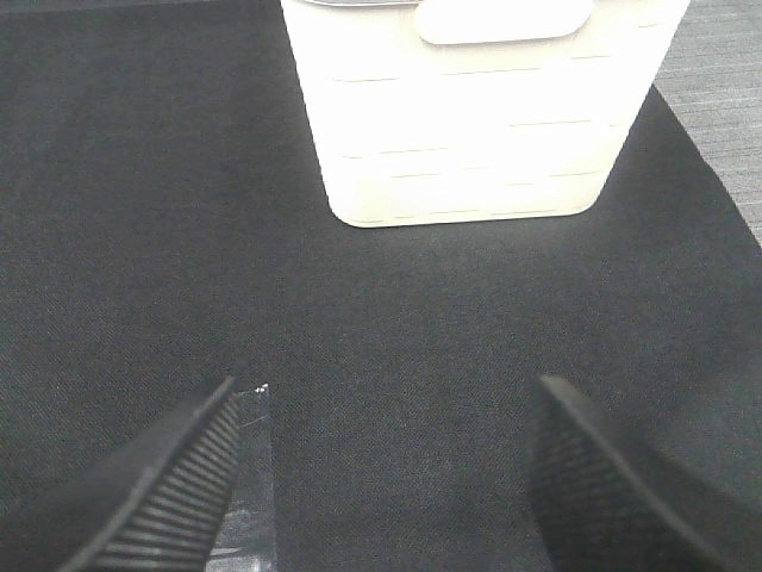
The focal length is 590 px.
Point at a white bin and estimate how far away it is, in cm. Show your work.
Pixel: (476, 119)
Edges: (307, 113), (637, 113)
Apparent size = 637 - 307 = 330 px
Actual size ≈ 20.8 cm
Depth = focal length × actual size / apparent size = 590 × 20.8 / 330 = 37.2 cm
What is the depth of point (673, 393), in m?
0.37
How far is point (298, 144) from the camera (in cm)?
52.1
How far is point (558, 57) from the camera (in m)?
0.34
